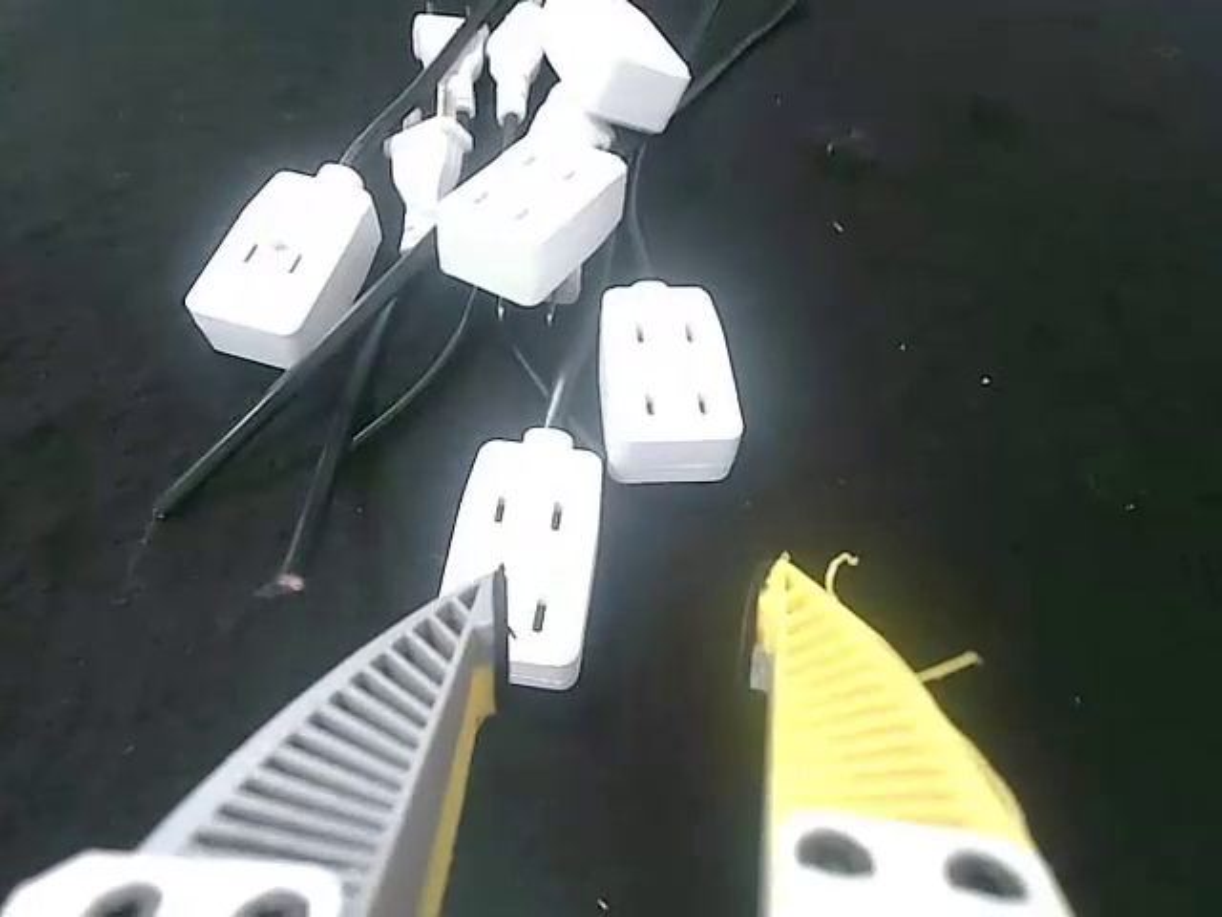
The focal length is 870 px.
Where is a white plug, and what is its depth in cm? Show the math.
Location: (669, 396)
Endpoints: (599, 383), (733, 379)
Apparent span = √((733 - 599)² + (383 - 379)²) = 134 px
Real span ≈ 3.1 cm
Depth = focal length × real span / apparent span = 870 × 3.1 / 134 = 20.1 cm
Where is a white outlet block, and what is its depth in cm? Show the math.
Location: (531, 214)
Endpoints: (485, 169), (580, 265)
Apparent span = √((580 - 485)² + (265 - 169)²) = 135 px
Real span ≈ 3.4 cm
Depth = focal length × real span / apparent span = 870 × 3.4 / 135 = 21.9 cm
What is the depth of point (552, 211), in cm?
21.0
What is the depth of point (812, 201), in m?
0.26
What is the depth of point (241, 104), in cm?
27.0
